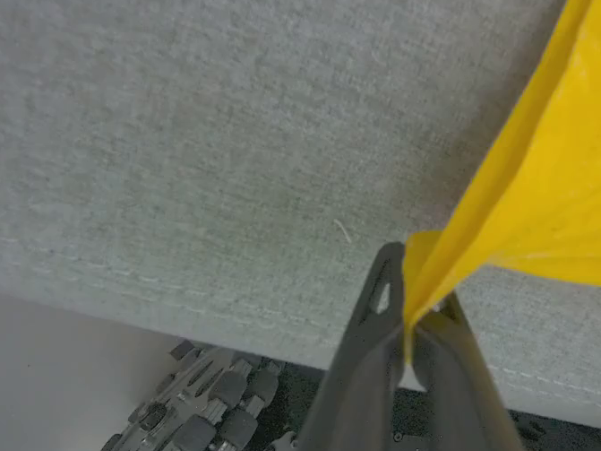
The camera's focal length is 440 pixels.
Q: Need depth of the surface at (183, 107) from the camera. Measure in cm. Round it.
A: Approximately 10 cm.
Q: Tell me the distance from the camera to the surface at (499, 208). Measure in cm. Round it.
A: Close to 9 cm.
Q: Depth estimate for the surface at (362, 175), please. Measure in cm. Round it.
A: Somewhere near 11 cm.
